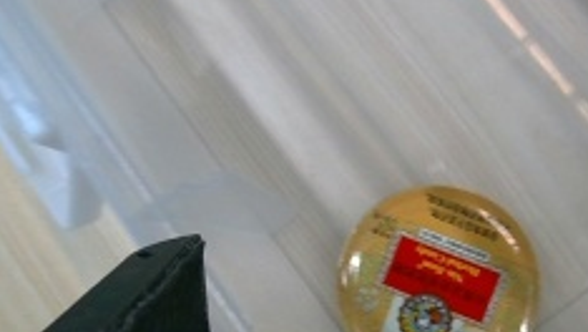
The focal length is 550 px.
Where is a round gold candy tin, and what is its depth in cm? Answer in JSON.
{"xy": [438, 262], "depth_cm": 18.7}
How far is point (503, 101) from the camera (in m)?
0.215
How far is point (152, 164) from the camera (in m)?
0.223
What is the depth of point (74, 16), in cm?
22.9
